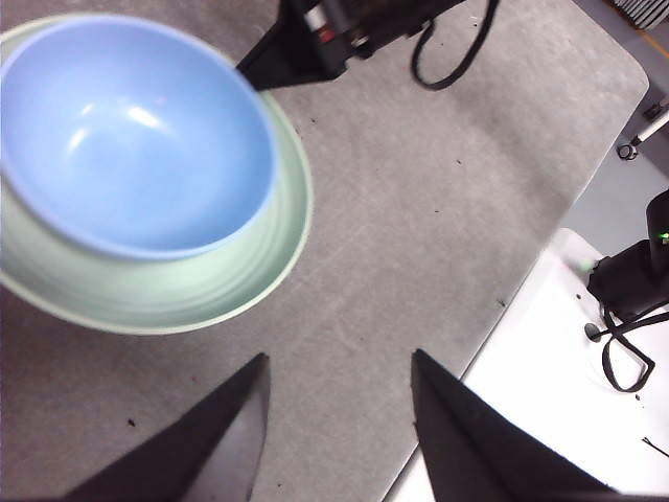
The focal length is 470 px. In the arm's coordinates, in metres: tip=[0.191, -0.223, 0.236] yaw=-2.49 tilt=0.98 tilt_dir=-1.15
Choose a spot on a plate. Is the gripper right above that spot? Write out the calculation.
Plate: at (200, 294)
Going straight down, the gripper lands at: (232, 481)
Error right in the image ~ -0.038 m
Error up in the image ~ 0.090 m
Image right, in the arm's axes = (cos(yaw), sin(yaw)) = (cos(-2.49), sin(-2.49)) = (-0.795, -0.606)
Image up, in the arm's axes = (-sin(yaw), cos(yaw)) = (0.606, -0.795)
Move = error right * image right + error up * image up = -0.038 * (-0.795, -0.606) + 0.090 * (0.606, -0.795) = (0.085, -0.049) m
New position = tip + move = (0.191, -0.223) + (0.085, -0.049) = (0.276, -0.272) m
Length of the move = sqrt(0.085**2 + (-0.049)**2) = 0.098 m
Lined up (within 0.02 m)? 0.098 >= 0.02, so no
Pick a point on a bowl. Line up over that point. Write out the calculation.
Bowl: at (131, 130)
Going straight down, the gripper lands at: (232, 481)
Error right in the image ~ -0.095 m
Error up in the image ~ 0.176 m
Image right, in the arm's axes = (cos(yaw), sin(yaw)) = (cos(-2.49), sin(-2.49)) = (-0.795, -0.606)
Image up, in the arm's axes = (-sin(yaw), cos(yaw)) = (0.606, -0.795)
Move = error right * image right + error up * image up = -0.095 * (-0.795, -0.606) + 0.176 * (0.606, -0.795) = (0.182, -0.082) m
New position = tip + move = (0.191, -0.223) + (0.182, -0.082) = (0.373, -0.305) m
Length of the move = sqrt(0.182**2 + (-0.082)**2) = 0.200 m
Lined up to begin with (within 0.02 m)? 0.200 >= 0.02, so no
